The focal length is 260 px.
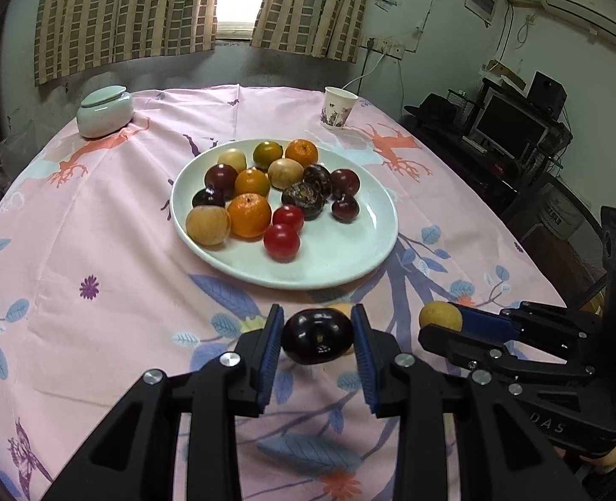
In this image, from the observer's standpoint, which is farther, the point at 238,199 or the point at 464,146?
the point at 464,146

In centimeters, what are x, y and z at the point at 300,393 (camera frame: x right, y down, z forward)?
(-0.6, 10.5, 17.0)

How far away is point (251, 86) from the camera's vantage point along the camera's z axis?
100.8 cm

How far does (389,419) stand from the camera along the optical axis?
0.536 feet

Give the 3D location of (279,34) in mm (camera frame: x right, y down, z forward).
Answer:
(-124, -867, 780)

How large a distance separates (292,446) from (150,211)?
0.280 m

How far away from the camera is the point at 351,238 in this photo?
0.949 ft

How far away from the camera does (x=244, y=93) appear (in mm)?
579

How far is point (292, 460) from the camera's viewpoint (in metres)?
0.134

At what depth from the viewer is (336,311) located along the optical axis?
11.8 centimetres

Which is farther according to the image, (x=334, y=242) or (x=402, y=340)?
(x=334, y=242)

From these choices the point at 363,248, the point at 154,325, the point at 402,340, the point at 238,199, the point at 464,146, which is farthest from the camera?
the point at 464,146

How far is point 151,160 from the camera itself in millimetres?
319

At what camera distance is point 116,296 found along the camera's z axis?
188 mm

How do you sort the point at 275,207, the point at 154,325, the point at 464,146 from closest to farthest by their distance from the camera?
1. the point at 154,325
2. the point at 275,207
3. the point at 464,146

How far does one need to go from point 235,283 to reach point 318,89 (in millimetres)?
1195

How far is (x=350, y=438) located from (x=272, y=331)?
0.401 feet

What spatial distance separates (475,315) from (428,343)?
40 mm

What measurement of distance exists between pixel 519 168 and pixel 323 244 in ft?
3.721

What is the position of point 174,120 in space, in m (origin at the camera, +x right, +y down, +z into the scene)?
(-0.278, -0.266, 0.438)

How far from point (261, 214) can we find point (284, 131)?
0.294 m

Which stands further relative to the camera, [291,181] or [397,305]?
[291,181]

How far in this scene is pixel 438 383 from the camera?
6.5 cm
